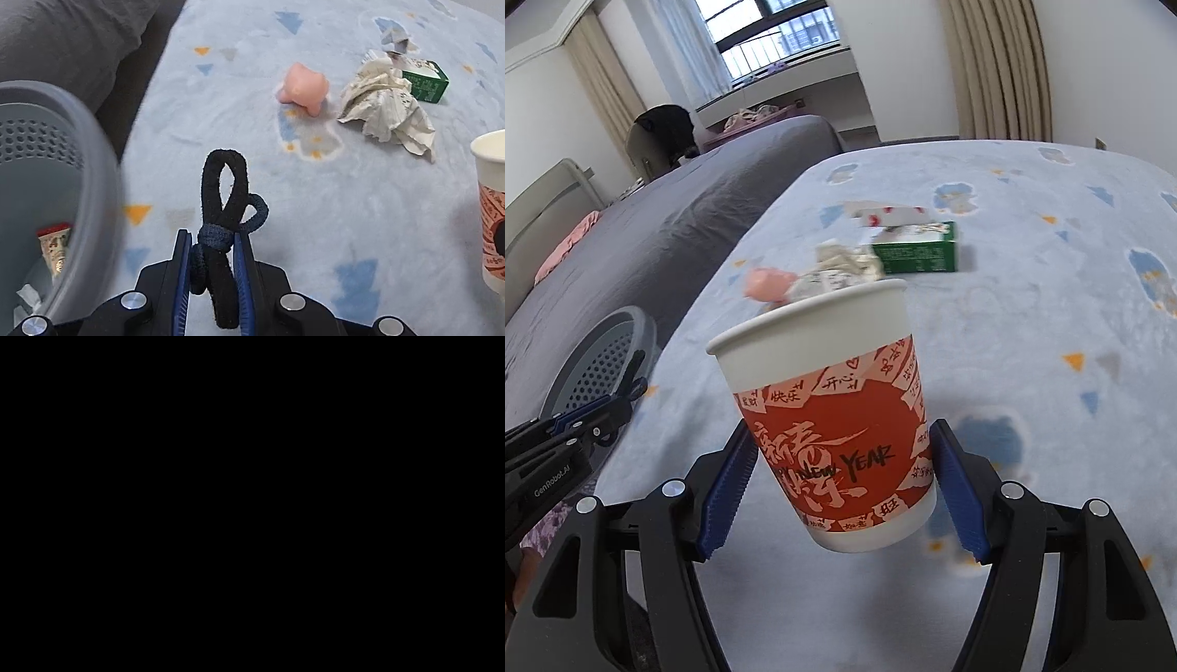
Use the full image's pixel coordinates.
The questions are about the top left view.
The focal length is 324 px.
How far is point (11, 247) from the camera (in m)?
0.346
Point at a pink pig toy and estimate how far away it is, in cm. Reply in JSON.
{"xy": [302, 88], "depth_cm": 21.6}
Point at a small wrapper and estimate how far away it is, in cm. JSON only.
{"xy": [55, 244], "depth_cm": 36.3}
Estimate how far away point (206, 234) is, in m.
0.120
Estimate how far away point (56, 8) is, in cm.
43.6
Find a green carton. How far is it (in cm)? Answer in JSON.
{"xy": [429, 80], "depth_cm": 24.3}
